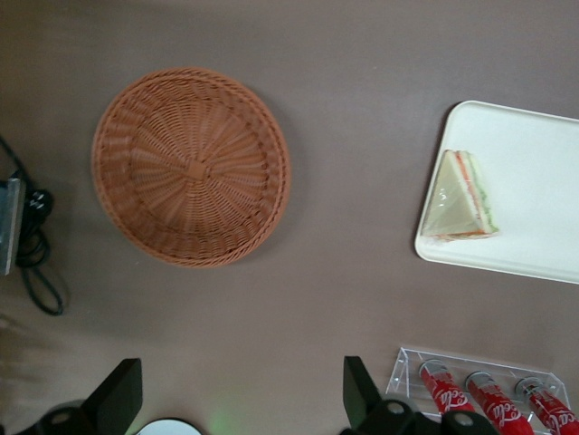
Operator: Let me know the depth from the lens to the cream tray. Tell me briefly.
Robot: The cream tray sits about 0.575 meters away.
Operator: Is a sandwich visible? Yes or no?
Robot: yes
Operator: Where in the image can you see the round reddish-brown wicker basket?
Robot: (x=191, y=165)
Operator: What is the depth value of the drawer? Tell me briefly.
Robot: I can't spot any drawer.
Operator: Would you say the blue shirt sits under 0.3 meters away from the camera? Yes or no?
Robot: I'd need a view that shows the blue shirt, and this one doesn't.
